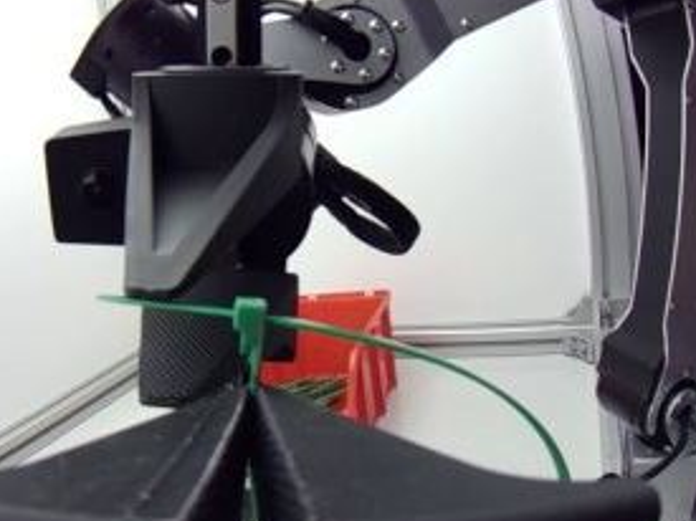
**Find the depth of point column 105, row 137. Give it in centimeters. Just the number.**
18.9

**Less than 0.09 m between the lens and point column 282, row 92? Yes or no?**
No.

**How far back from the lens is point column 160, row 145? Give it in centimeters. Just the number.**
15.2

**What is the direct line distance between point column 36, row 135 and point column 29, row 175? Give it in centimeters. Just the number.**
6.6

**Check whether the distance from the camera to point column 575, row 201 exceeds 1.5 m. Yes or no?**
No.

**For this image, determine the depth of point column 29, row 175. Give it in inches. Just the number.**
28.9

